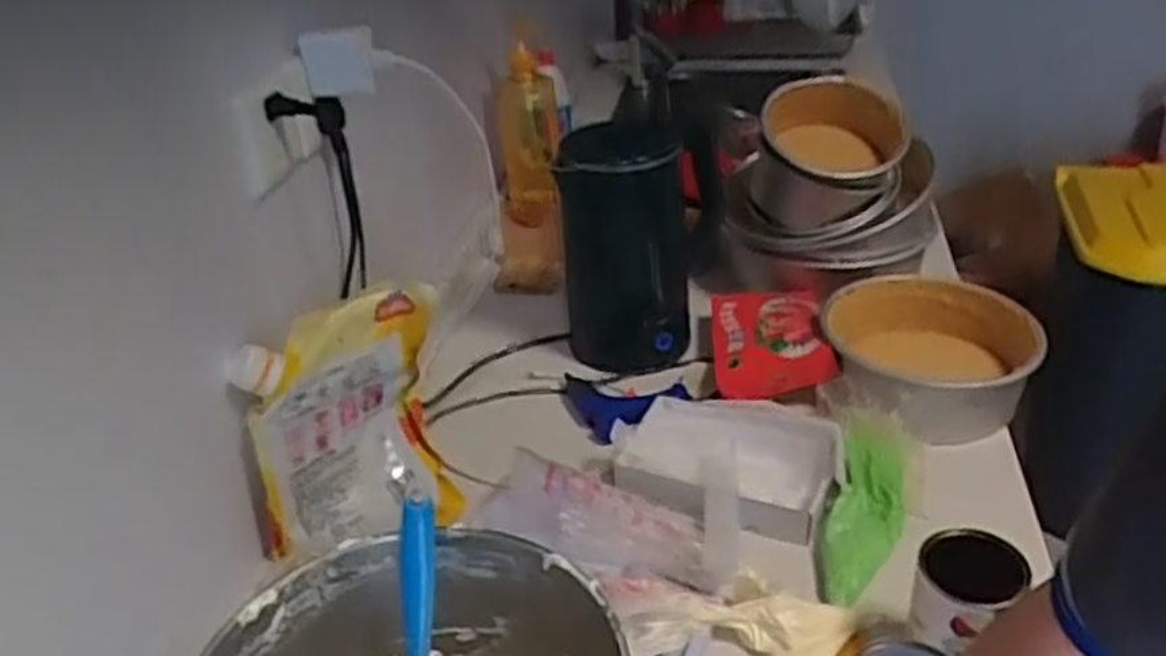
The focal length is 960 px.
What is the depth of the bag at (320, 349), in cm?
81.2
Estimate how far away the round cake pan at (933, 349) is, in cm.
102.6
